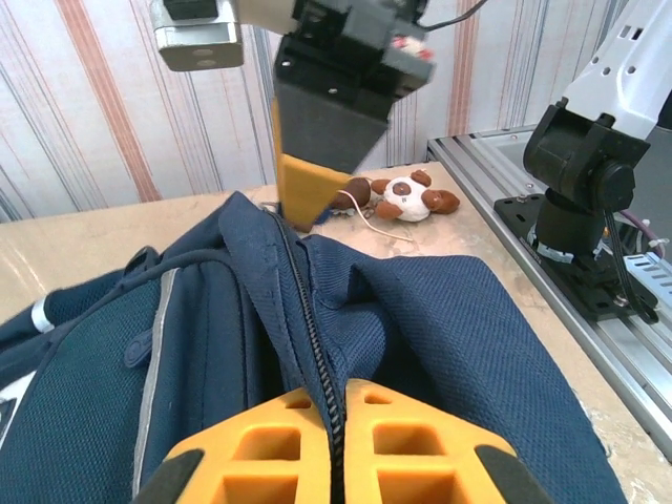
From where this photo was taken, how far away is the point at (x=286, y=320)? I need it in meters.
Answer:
0.090 m
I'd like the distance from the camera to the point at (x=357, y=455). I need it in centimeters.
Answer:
6.2 cm
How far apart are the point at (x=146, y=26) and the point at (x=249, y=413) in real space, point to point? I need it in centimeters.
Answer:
60.1 cm
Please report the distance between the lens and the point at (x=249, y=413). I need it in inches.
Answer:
3.0 in
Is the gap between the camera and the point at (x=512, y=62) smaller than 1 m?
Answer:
yes
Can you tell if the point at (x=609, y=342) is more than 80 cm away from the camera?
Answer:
no
